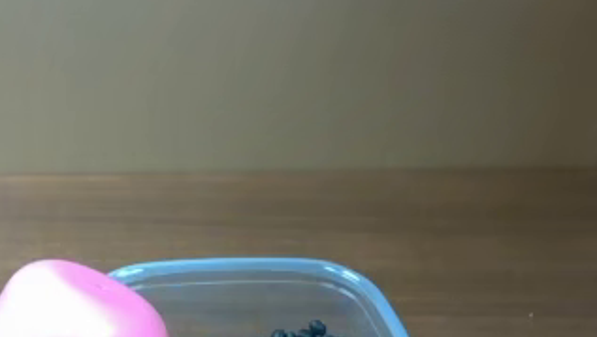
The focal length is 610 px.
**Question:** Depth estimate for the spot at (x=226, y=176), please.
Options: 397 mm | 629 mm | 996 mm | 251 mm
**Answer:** 629 mm

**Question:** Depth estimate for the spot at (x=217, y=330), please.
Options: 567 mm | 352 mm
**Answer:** 352 mm

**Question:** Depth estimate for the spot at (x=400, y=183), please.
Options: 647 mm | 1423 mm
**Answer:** 647 mm

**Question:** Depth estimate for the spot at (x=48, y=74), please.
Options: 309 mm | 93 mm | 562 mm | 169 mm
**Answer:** 562 mm

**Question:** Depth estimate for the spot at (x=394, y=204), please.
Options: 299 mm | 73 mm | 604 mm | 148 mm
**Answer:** 604 mm

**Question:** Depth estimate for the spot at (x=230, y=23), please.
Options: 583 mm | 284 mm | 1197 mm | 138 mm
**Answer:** 583 mm

